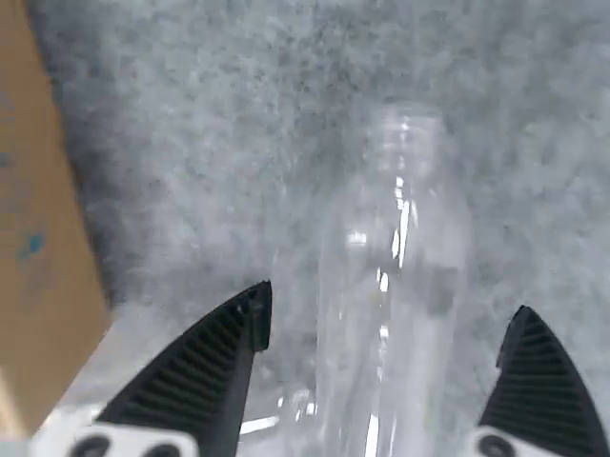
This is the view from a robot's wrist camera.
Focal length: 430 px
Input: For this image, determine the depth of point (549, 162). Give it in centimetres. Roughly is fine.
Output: Estimated at 13 cm.
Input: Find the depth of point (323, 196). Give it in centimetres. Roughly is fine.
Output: About 14 cm.
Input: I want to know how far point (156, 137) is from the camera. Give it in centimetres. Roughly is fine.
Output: Estimated at 13 cm.
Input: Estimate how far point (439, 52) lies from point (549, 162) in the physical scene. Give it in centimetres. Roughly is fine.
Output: Straight line: 5 cm.
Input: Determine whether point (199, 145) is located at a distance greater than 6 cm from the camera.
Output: Yes
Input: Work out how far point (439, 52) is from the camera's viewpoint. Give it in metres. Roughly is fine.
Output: I'd estimate 0.12 m.
